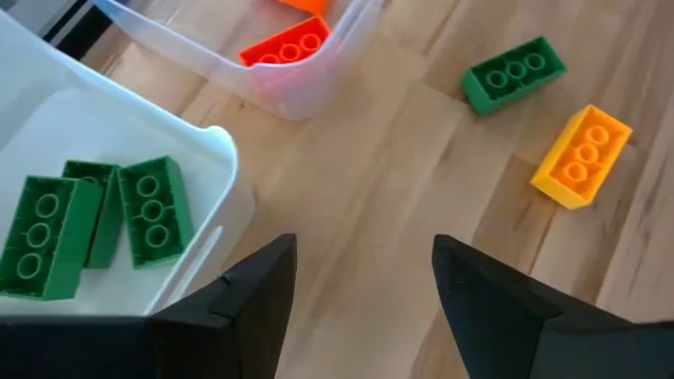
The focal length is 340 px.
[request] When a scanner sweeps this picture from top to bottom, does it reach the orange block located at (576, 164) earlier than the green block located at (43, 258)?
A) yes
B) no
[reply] A)
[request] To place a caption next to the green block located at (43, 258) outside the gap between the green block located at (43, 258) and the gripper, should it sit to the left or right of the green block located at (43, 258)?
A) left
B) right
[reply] A)
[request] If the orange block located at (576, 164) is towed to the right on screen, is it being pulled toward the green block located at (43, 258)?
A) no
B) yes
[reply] A)
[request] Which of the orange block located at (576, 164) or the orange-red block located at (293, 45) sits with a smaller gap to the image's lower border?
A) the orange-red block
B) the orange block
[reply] B)
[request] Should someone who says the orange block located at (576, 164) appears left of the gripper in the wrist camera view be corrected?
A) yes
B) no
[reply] A)
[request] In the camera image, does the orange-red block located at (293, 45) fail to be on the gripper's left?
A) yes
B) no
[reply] B)
